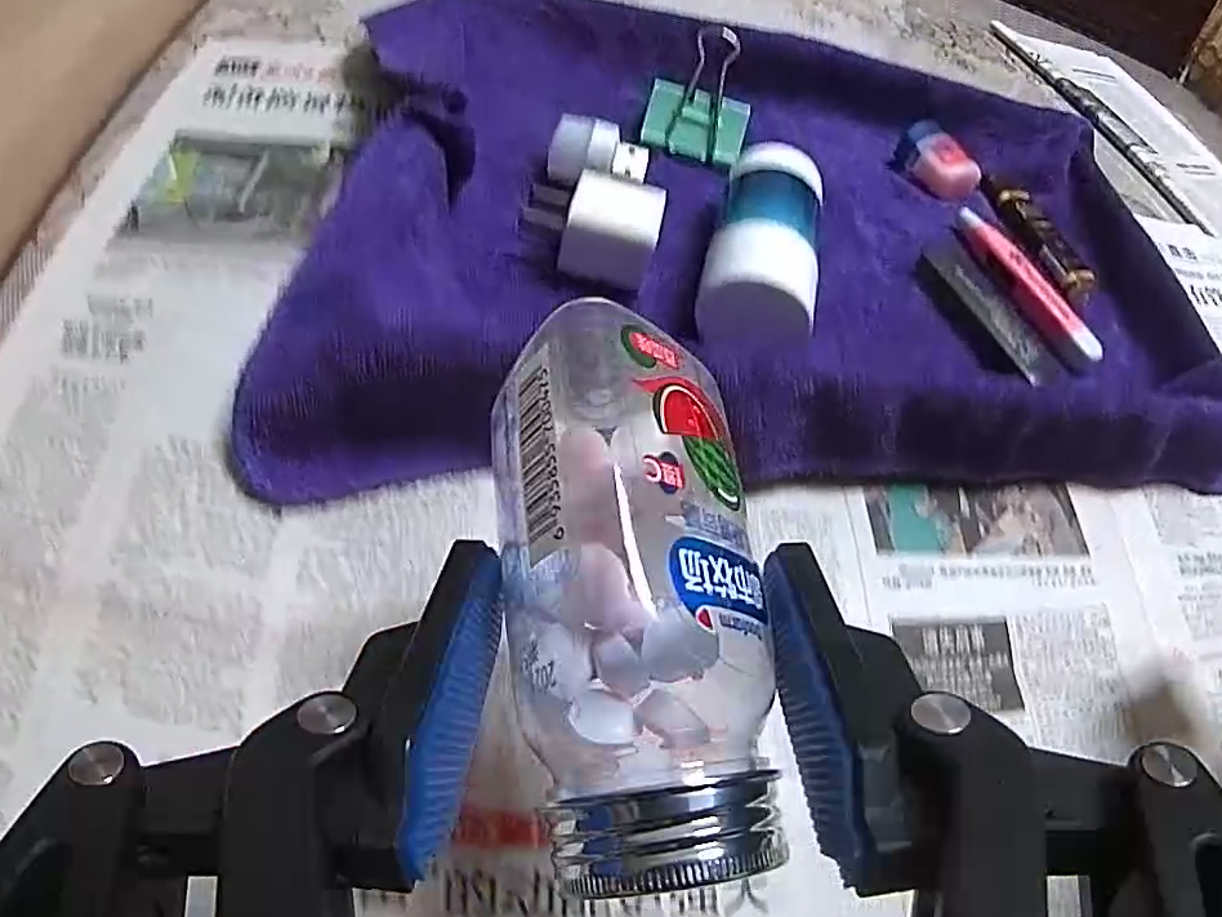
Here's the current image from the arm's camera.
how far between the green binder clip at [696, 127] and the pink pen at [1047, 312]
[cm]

~16.2 cm

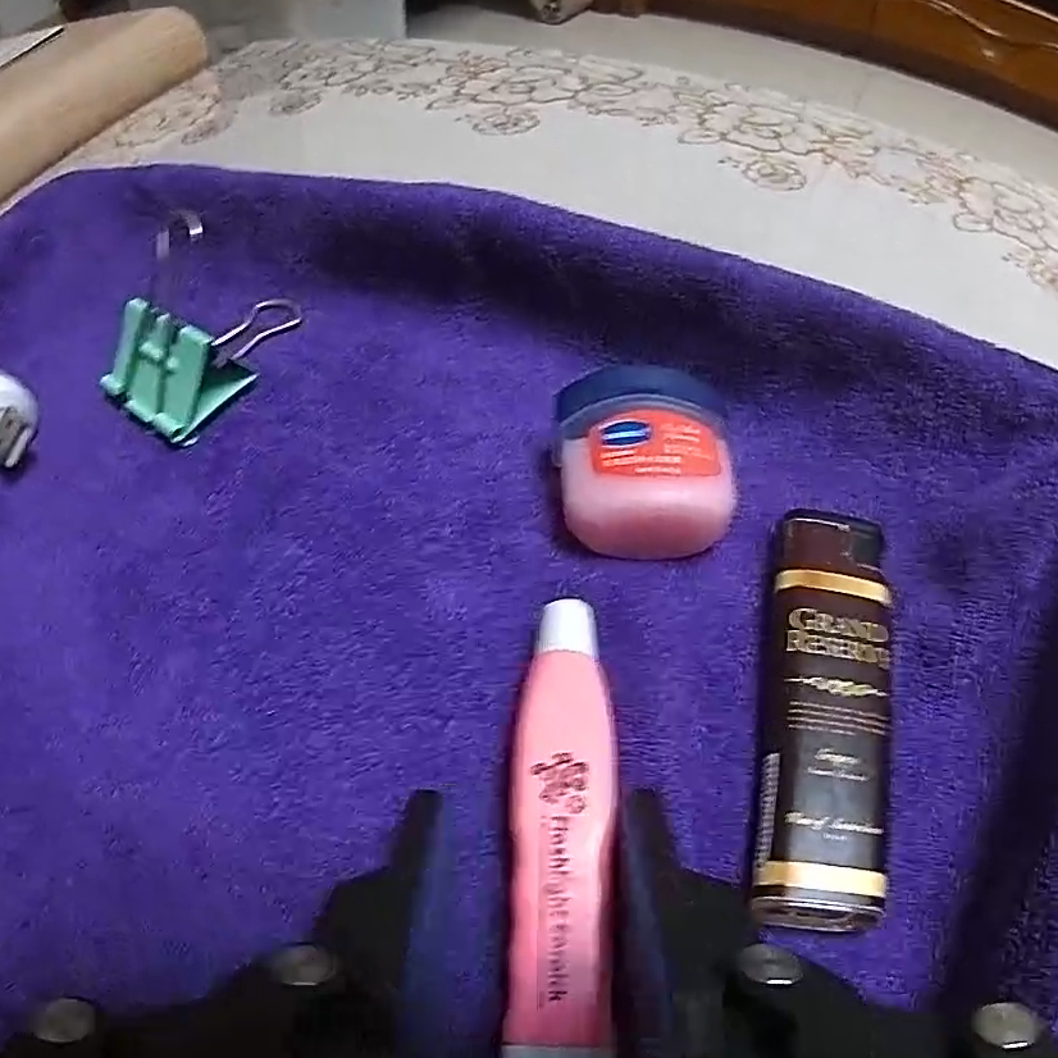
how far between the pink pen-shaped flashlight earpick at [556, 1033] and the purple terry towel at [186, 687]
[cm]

~9.5 cm

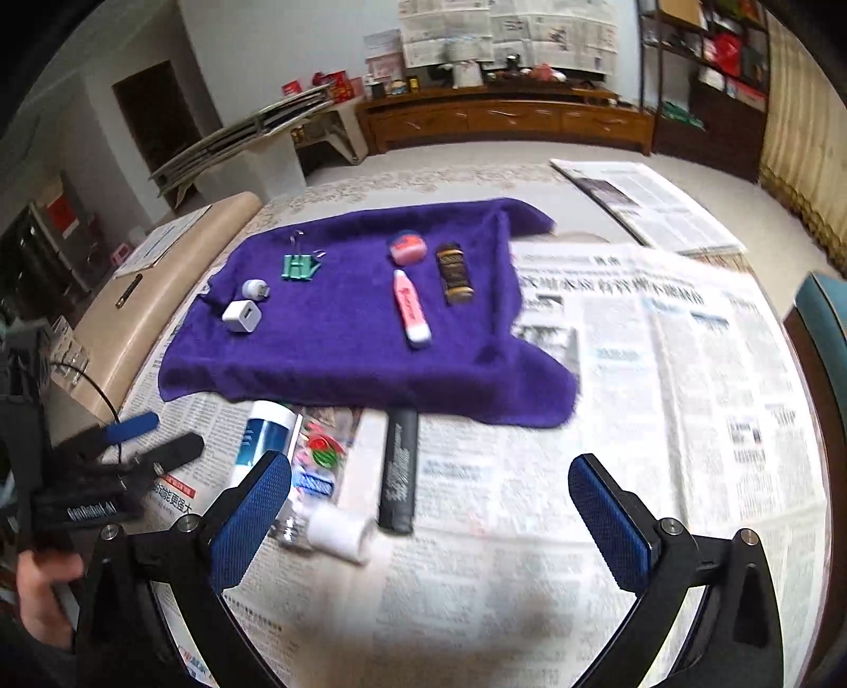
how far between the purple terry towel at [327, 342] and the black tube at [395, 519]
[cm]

~15.8 cm

